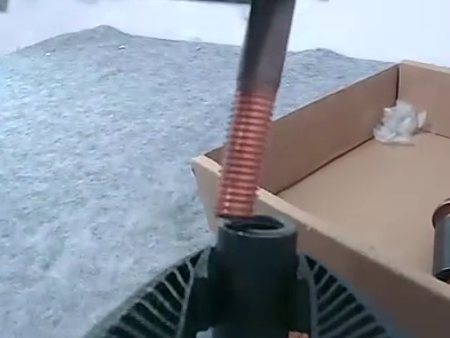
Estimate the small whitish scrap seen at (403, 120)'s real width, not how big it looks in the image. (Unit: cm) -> 2.1 centimetres
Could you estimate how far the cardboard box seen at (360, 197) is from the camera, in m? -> 0.260 metres
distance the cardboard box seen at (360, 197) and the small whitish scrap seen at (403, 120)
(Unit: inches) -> 2.8 inches
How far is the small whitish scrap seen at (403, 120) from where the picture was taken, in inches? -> 12.0 inches
